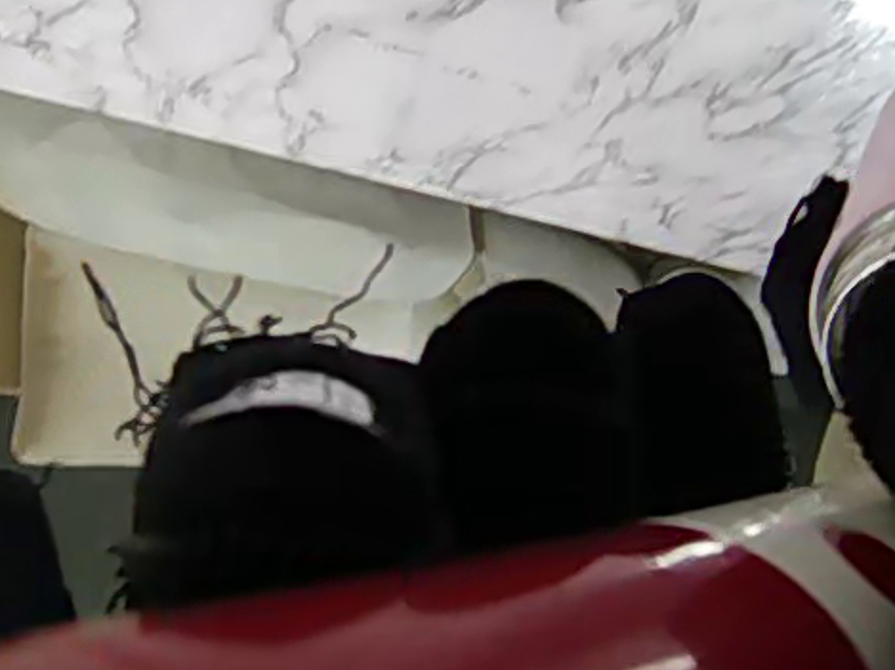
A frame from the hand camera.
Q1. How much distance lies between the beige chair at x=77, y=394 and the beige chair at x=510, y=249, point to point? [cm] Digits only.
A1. 42.3

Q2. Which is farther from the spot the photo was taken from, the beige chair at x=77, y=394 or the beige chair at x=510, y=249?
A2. beige chair at x=510, y=249

